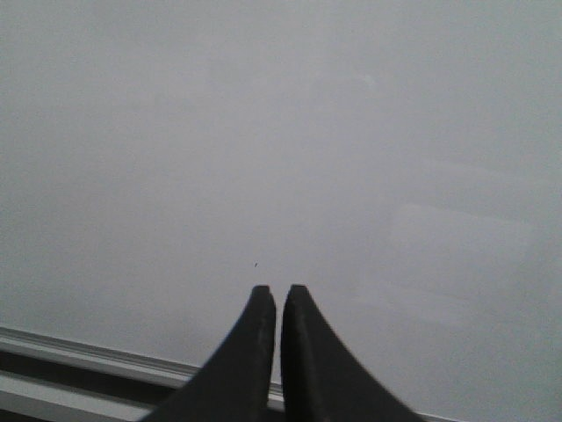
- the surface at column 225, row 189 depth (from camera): 26.9 cm
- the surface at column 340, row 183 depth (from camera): 25.8 cm
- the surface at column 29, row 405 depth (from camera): 33.4 cm
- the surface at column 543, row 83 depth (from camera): 23.1 cm
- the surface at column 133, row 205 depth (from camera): 28.1 cm
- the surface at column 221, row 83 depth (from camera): 25.4 cm
